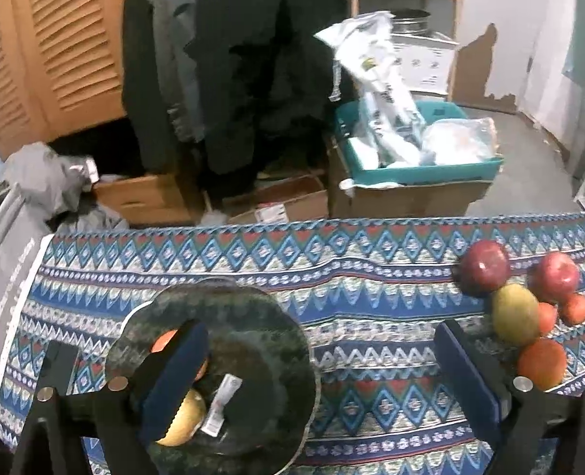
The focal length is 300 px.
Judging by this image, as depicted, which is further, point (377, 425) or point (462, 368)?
point (377, 425)

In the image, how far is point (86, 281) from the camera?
0.394m

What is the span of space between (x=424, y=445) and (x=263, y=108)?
0.664 metres

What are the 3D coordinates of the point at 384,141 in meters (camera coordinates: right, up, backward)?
(0.189, 0.202, -0.574)

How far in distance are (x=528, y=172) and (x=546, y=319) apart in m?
1.210

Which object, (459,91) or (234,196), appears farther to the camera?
(459,91)

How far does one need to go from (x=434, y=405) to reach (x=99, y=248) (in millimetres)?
527

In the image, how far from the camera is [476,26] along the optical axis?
42.22 inches

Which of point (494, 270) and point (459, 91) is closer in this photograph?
point (494, 270)

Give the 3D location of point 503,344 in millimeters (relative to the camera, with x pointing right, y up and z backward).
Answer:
(260, -136, -283)

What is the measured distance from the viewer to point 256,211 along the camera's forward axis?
752 mm

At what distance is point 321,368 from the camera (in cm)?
28.6

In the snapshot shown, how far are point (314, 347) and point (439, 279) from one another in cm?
18.5

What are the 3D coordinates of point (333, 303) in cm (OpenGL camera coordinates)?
(4.5, -7.3, -32.0)

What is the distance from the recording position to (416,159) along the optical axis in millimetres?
575

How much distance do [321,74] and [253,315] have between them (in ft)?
1.562

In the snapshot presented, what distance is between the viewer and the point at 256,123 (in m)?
0.618

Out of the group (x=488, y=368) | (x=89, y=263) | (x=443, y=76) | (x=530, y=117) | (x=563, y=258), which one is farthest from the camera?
(x=530, y=117)

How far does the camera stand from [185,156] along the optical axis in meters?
0.646

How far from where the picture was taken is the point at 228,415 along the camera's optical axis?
271 mm

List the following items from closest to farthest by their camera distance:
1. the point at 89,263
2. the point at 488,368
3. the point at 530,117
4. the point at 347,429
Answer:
the point at 488,368
the point at 347,429
the point at 89,263
the point at 530,117

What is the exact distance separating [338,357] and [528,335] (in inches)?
8.76

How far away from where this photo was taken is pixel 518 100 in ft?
4.475
